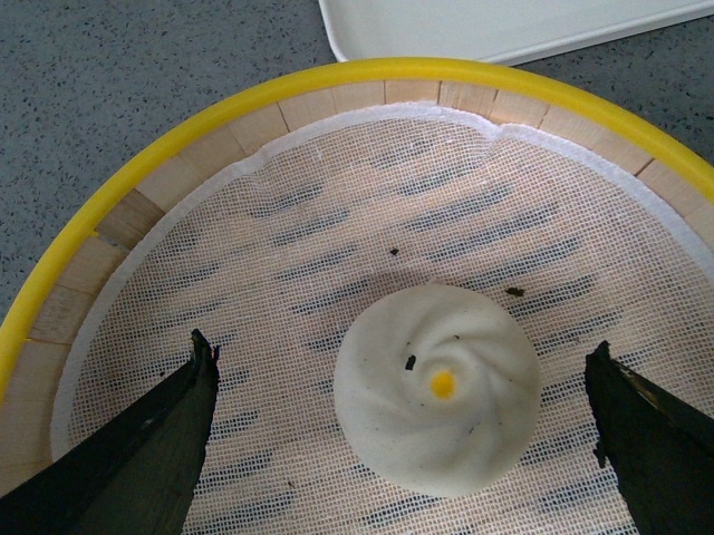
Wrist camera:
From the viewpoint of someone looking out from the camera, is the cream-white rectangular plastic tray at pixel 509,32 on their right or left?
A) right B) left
A
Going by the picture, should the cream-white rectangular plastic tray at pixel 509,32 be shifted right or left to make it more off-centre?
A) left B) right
B
